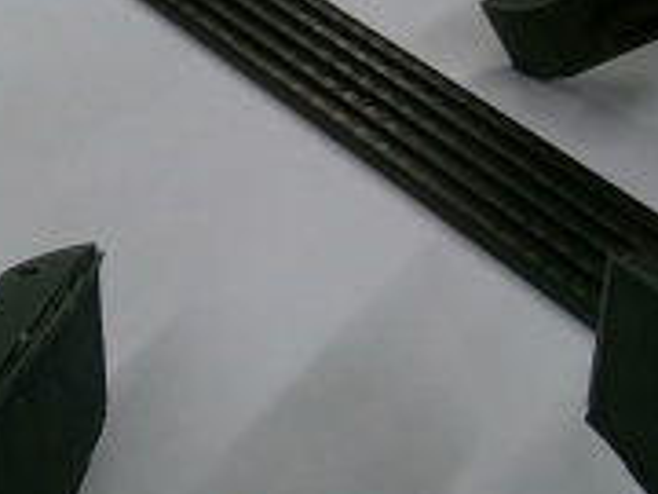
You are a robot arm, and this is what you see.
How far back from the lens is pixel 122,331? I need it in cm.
Roughly 12 cm.
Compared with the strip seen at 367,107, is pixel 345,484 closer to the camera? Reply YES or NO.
YES
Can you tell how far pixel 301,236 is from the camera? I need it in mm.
Roughly 134 mm.
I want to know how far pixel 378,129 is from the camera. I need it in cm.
Approximately 15 cm.
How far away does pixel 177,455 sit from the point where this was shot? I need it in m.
Depth: 0.11 m.
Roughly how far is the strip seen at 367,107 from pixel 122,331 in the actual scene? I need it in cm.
About 6 cm, straight-line.
